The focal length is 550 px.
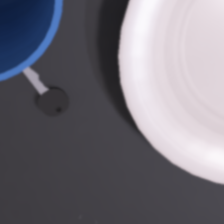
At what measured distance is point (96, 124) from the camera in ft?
1.23

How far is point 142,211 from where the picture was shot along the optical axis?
1.359 ft

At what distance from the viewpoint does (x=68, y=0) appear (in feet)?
1.09

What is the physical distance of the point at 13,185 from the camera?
1.280 feet

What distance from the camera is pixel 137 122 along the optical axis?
35.4 centimetres

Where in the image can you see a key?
[48,95]

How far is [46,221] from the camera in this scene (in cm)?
40.8
